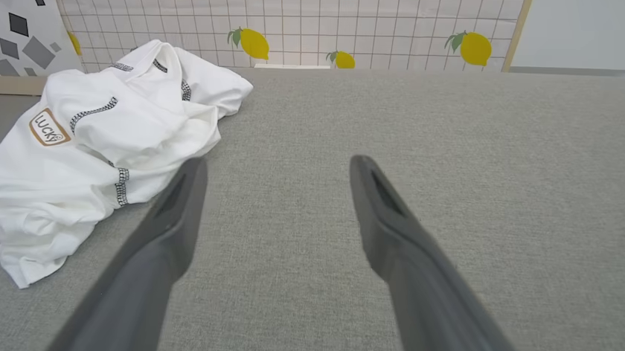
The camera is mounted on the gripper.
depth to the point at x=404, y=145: 36 centimetres
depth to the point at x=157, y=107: 29 centimetres
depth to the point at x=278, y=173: 33 centimetres
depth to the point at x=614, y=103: 44 centimetres
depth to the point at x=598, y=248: 28 centimetres
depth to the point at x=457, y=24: 93 centimetres
